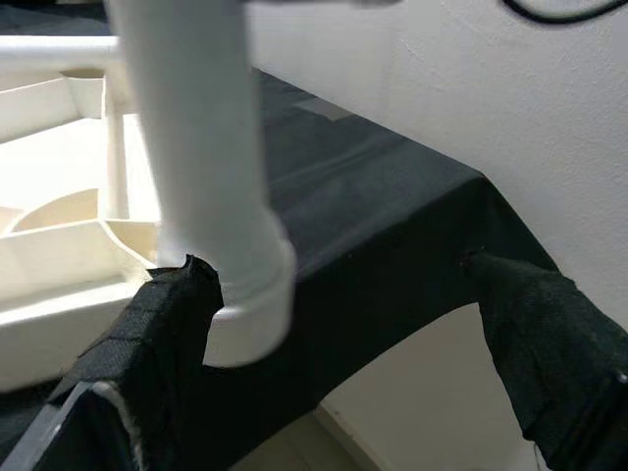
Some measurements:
(1) Quick one: depth of point (552, 184)?
Solution: 32 cm
(2) Quick one: depth of point (401, 199)?
Solution: 29 cm
(3) Quick one: depth of point (593, 250)?
Solution: 31 cm
(4) Quick one: depth of point (612, 243)?
Solution: 30 cm
(5) Quick one: depth of point (329, 438)?
Solution: 82 cm
(6) Quick one: depth of point (366, 90)?
Solution: 43 cm
(7) Judging from the image, how far is point (401, 199) from point (366, 90)?
Solution: 19 cm
(8) how far away is point (560, 115) from the camera in this shot
Solution: 30 cm
